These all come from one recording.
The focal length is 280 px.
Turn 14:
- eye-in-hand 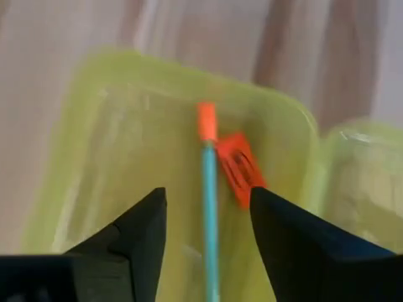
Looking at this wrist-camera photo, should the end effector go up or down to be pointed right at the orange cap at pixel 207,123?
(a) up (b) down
a

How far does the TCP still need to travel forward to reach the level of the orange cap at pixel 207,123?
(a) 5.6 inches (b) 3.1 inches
b

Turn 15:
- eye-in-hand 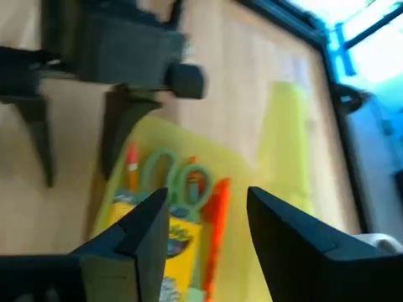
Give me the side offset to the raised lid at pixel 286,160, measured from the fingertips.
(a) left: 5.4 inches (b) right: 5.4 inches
b

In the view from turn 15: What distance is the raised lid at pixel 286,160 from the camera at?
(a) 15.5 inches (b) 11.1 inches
a

